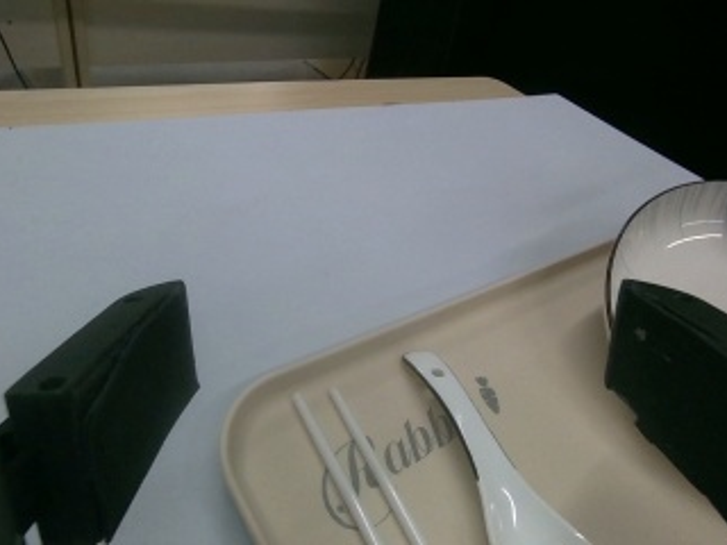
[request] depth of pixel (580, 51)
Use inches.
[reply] About 46.6 inches from the camera.
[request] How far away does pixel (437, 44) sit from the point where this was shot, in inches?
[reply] Maybe 57.8 inches.
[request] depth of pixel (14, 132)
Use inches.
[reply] The depth is 11.8 inches.
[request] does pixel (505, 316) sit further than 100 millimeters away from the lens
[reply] Yep.
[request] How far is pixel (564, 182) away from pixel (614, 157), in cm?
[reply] Close to 12.2 centimeters.
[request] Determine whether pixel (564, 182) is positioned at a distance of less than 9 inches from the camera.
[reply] Nope.
